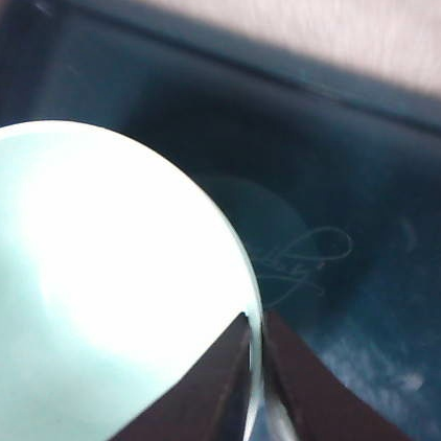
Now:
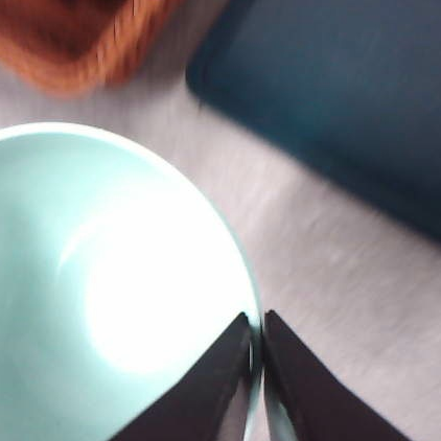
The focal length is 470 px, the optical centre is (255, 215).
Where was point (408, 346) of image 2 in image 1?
out of view
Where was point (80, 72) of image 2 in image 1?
out of view
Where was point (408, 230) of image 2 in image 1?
out of view
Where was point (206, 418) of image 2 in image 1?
on the gripper
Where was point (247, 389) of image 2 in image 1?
on the gripper
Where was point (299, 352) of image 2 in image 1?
on the gripper
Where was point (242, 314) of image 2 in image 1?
on the gripper
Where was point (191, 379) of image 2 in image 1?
on the gripper
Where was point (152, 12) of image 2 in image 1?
out of view
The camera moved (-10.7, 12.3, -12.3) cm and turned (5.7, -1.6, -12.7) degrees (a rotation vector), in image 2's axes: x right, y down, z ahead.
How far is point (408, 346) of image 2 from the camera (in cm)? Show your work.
Same point in image 1: out of view, so can't triangulate
Depth ≈ 28.3 cm
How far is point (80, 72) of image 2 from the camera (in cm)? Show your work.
Same point in image 1: out of view, so can't triangulate
Depth ≈ 29.7 cm
